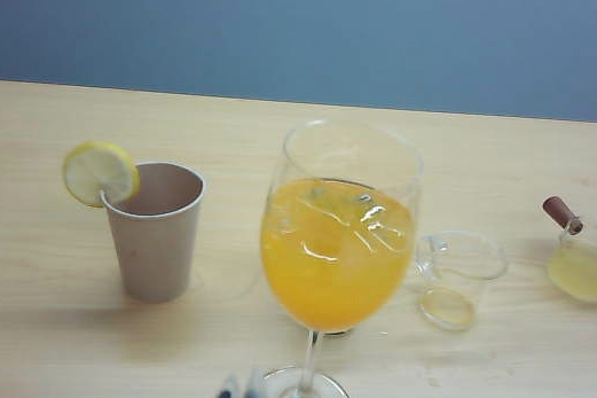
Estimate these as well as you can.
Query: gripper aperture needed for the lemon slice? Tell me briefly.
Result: Around 5.5 centimeters across.
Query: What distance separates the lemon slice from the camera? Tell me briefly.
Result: The camera is 37.5 centimeters from the lemon slice.
